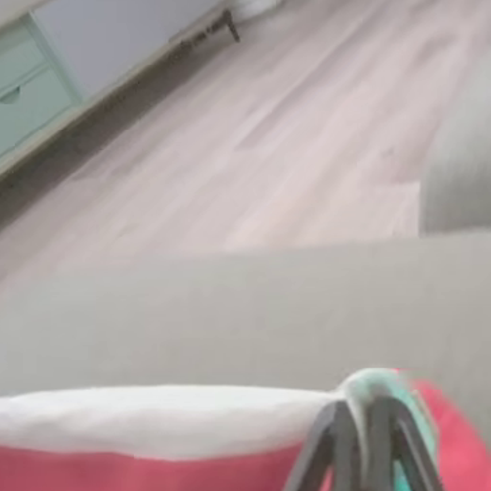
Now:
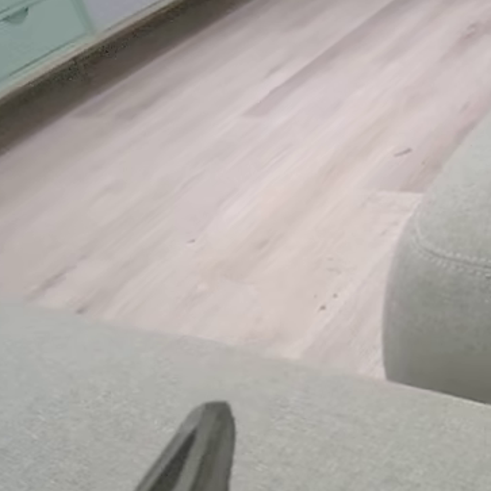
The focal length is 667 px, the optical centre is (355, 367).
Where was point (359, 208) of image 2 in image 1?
[359, 203]
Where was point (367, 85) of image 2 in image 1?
[342, 107]
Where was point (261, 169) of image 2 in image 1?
[262, 189]
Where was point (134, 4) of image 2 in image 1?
[112, 73]
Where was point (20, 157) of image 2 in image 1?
[30, 221]
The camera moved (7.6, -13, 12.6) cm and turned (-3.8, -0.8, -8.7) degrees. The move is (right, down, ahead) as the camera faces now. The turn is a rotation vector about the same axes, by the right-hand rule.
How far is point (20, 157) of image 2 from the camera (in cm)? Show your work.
Same point in image 1: (30, 221)
Lens distortion: small
Corrected for the turn = (30, 221) rotated by (3.8, 0.8, 8.7) degrees = (65, 127)
Parallax in x = 65 - 20 = 45 px
Pixels from centre = 65 - 355 = -290 px
Depth = (focal length * move right - pixels from centre * move ahead) / parallax = (667 * 7.6 - (-290) * 12.6) / 45 = (5069.2 - (-3654)) / 45 = 8723.2 / 45 = 193.8 cm
